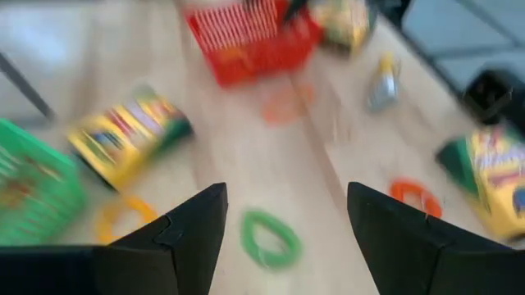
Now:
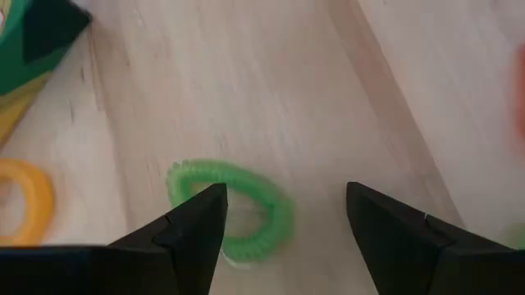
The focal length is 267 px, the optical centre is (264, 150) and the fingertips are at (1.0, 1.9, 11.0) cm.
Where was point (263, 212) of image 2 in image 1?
[286, 245]
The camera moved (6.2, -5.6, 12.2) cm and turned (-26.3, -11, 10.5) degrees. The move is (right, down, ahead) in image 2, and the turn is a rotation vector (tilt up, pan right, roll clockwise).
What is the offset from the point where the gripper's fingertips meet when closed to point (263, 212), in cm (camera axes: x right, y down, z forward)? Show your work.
In image 1: (286, 245)
Lens distortion: small
Corrected for the turn = (286, 245) rotated by (26.3, 11, -10.5) degrees = (343, 110)
Shift in y = 110 - 212 = -102 px
Pixels from centre = 110 - 150 = -40 px
Depth = (focal length · move down - pixels from centre · move ahead) / shift = (267 · (-5.6) - (-40) · 12.2) / (-102) = (-1495.2 - (-488)) / (-102) = -1007.2 / (-102) = 9.9 cm
Right of the camera = (x - centre x) · depth / focal length = (263 - 264) · 9.9 / 267 = 0.0 cm
Down from the camera = (y - centre y) · depth / focal length = (212 - 150) · 9.9 / 267 = 2.3 cm
Offset = (right, down, depth) - fingertips = (0.0, 2.3, 9.9) - (1.0, 1.9, 11.0) = (-1.0, 0.4, -1.1) cm
Between the fingers? yes
